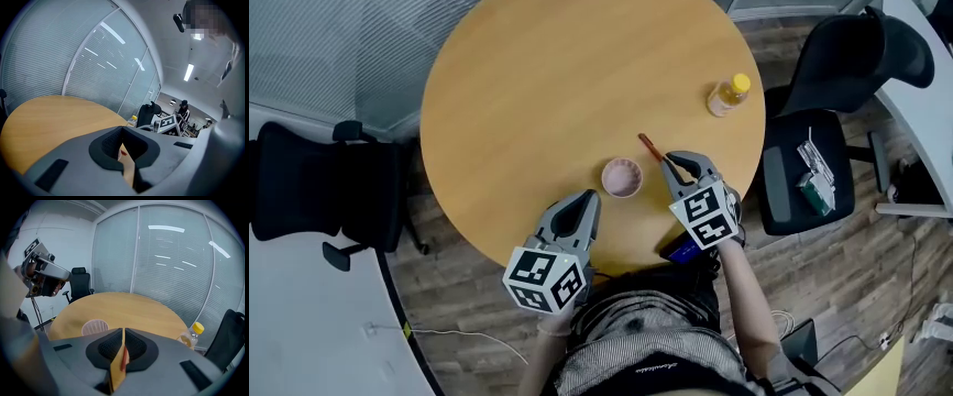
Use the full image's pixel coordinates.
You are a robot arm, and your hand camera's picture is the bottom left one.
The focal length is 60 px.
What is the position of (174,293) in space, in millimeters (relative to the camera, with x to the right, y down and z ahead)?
(629, -57, 576)

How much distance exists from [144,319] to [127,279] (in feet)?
2.189

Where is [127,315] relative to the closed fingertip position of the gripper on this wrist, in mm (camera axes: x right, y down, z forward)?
(36, 62, 269)

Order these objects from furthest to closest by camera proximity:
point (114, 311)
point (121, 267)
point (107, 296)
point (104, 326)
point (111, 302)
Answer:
point (121, 267)
point (107, 296)
point (111, 302)
point (114, 311)
point (104, 326)

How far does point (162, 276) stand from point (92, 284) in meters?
1.465

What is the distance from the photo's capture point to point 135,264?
0.723m

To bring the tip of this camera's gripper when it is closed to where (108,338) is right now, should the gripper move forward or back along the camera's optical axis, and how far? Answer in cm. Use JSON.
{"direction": "back", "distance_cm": 4.3}

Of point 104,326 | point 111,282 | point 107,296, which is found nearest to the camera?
point 104,326

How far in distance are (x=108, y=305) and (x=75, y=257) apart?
1.456m

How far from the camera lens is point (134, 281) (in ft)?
2.687

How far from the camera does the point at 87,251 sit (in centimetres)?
105.5

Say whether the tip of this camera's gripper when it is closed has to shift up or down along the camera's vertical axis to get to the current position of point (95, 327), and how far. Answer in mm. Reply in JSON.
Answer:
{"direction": "down", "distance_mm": 61}

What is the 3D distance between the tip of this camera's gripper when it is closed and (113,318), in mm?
249

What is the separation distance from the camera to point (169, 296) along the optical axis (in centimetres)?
61.5

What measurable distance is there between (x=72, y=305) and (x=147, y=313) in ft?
2.061

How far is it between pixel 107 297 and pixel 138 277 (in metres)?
0.508

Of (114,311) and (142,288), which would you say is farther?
(142,288)

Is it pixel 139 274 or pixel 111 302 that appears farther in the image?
pixel 139 274

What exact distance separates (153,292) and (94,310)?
71.3 centimetres

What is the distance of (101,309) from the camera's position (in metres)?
0.416

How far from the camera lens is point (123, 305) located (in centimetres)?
50.3

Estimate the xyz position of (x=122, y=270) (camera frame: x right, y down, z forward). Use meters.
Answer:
(-0.009, -0.433, 0.857)

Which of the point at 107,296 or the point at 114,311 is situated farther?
the point at 107,296

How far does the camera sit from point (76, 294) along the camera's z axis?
1.132 metres

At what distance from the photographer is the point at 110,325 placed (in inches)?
11.41

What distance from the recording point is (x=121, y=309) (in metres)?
0.437

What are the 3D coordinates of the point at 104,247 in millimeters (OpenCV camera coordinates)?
(-347, -980, 863)
